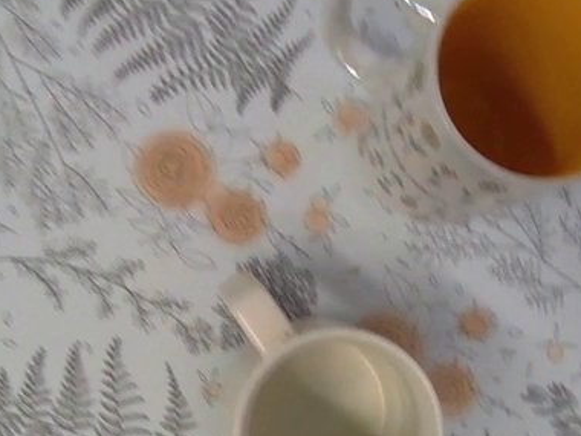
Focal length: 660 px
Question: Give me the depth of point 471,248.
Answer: 36.3 centimetres.

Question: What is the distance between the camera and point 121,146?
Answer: 34.3 centimetres.

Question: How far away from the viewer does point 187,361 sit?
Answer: 33.3 centimetres.

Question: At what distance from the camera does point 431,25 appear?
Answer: 26.2 centimetres.

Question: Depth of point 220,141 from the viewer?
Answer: 35.1 centimetres.

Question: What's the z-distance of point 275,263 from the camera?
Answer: 34.6 centimetres.

